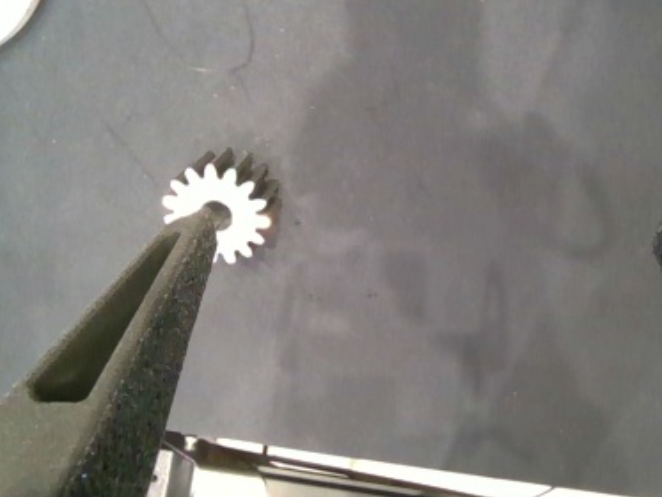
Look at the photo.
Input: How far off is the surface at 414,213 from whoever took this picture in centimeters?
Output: 30.0 cm.
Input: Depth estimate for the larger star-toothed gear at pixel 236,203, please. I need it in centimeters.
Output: 27.6 cm.
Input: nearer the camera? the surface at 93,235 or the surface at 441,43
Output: The surface at 441,43.
